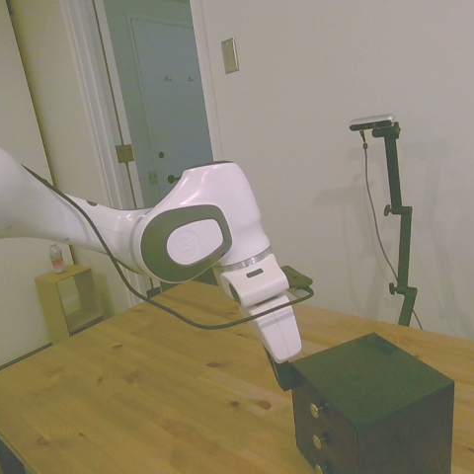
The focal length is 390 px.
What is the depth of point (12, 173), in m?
0.379
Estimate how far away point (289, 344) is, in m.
0.461
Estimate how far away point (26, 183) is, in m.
0.407
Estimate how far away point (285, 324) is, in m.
0.459
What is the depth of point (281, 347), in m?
0.459
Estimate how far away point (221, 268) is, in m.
0.504
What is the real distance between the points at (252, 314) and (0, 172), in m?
0.299
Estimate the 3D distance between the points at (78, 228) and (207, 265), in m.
0.177
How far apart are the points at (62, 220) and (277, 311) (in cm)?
28.7
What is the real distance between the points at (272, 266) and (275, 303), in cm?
5.2
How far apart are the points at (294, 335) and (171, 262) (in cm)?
17.0
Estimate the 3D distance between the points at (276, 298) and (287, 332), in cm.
4.1
